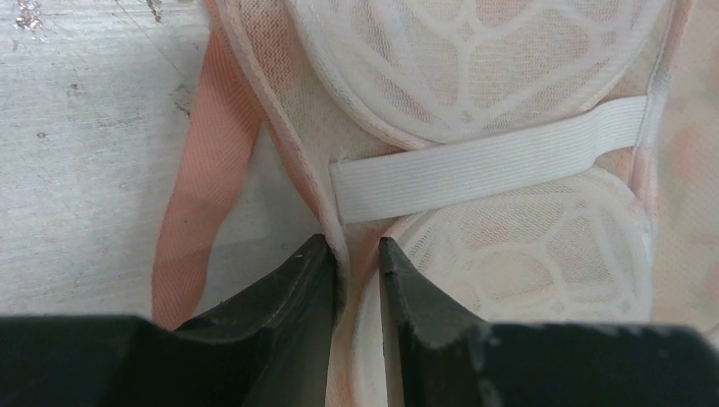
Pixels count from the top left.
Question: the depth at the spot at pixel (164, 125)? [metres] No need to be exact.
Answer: 0.12 metres

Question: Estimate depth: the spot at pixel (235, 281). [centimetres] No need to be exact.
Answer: 15 centimetres

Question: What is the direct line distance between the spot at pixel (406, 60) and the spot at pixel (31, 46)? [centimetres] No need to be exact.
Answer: 11 centimetres

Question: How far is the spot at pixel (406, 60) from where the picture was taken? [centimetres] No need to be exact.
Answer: 14 centimetres

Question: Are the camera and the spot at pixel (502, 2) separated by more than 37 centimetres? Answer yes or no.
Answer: no

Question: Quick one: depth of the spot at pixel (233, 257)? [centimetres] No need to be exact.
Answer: 15 centimetres

